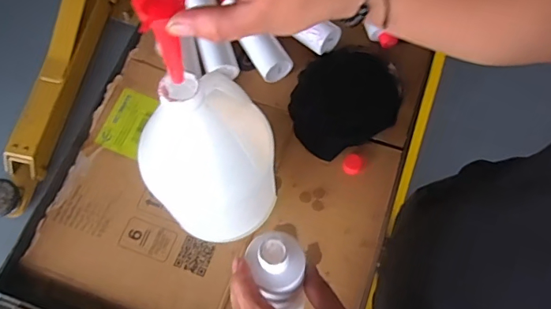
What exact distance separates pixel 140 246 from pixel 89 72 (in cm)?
123.8

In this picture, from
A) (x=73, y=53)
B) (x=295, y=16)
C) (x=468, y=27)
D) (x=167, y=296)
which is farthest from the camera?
(x=73, y=53)

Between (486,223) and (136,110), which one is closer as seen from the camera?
(486,223)

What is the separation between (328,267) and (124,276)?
27.5 centimetres

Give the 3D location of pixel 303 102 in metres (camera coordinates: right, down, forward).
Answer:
(0.043, -0.079, 0.686)

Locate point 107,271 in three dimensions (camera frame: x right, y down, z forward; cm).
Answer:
(-22.5, 15.7, 60.4)

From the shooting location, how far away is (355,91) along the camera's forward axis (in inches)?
27.20

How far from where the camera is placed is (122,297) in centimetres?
59.5

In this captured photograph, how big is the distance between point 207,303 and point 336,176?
25.2 centimetres

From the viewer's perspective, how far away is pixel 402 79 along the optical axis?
68.2cm

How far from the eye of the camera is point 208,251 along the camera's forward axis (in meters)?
0.618

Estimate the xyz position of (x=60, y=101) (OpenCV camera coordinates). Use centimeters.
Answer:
(-73.4, -18.2, 153.9)

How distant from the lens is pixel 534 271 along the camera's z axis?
0.297 m

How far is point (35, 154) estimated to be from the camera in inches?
56.70

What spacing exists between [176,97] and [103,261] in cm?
32.9

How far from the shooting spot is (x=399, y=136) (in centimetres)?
68.4

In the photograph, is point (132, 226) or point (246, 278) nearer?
point (246, 278)

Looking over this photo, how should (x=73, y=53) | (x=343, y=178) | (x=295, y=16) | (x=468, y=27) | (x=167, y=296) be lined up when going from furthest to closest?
(x=73, y=53) → (x=343, y=178) → (x=167, y=296) → (x=468, y=27) → (x=295, y=16)

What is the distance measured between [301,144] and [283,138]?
2.9cm

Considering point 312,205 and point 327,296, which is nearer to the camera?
point 327,296

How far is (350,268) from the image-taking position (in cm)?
61.1

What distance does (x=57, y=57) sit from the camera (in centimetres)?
155.2
